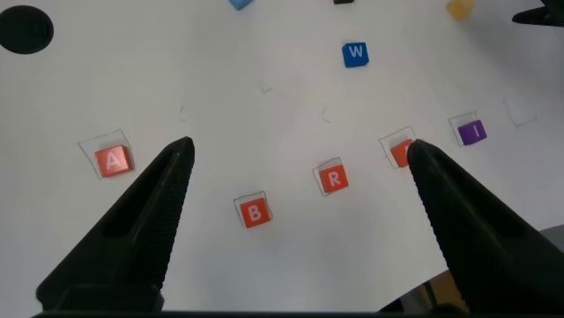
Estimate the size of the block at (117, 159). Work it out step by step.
Actual size ≈ 3.2 cm
Edge pixels: (99, 165), (128, 156)
Size in pixels = √((128 − 99)² + (165 − 156)²) = 30 px
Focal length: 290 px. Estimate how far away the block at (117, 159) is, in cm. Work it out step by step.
Depth = focal length × actual size ÷ size in pixels = 290 × 3.2 ÷ 30 = 30.9 cm
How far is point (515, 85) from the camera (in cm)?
45.8
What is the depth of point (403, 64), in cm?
41.9
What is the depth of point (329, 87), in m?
0.392
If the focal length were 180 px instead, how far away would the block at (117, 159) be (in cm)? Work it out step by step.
Depth = focal length × actual size ÷ size in pixels = 180 × 3.2 ÷ 30 = 19.2 cm
